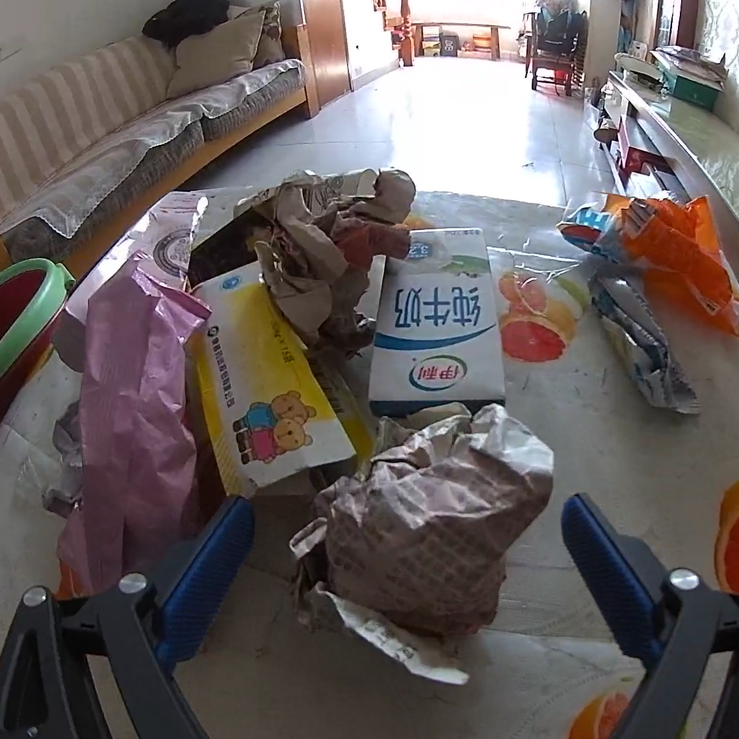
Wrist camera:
Query: Measured side to side, is the milk carton at <438, 344> larger than 3 cm?
Result: Yes
